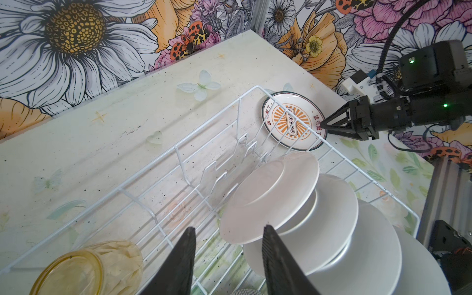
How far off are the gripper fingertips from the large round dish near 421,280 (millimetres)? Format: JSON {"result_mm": 231}
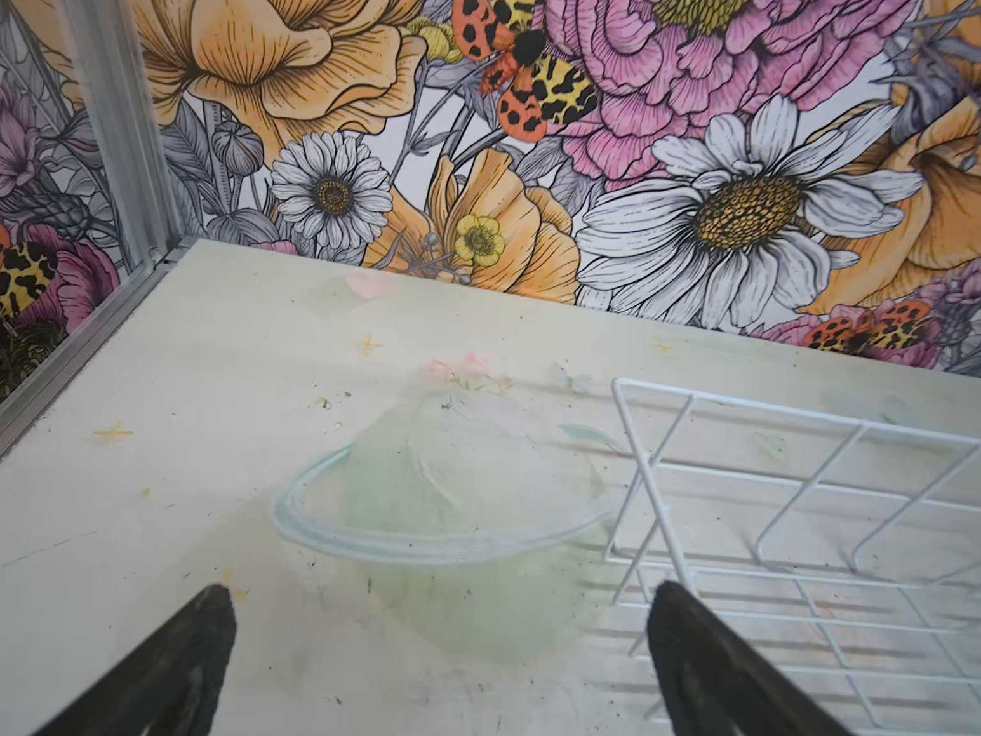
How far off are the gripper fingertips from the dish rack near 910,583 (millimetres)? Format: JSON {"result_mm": 427}
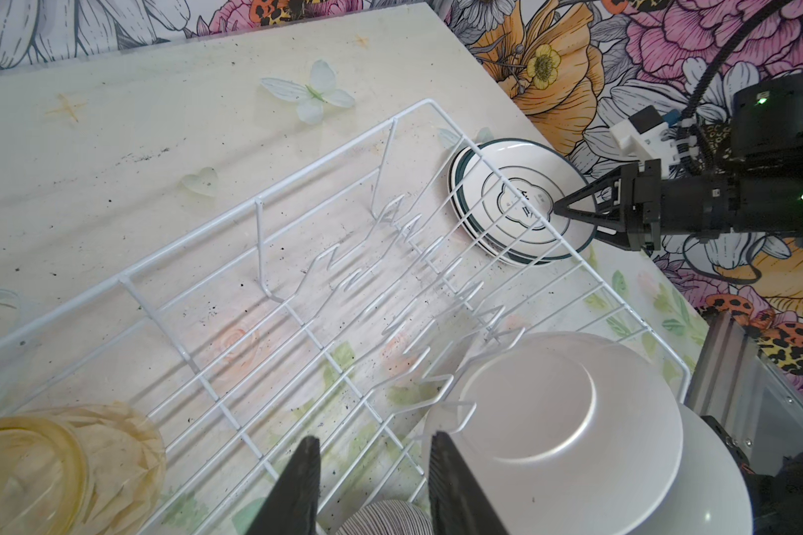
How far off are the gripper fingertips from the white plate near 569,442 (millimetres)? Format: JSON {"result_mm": 171}
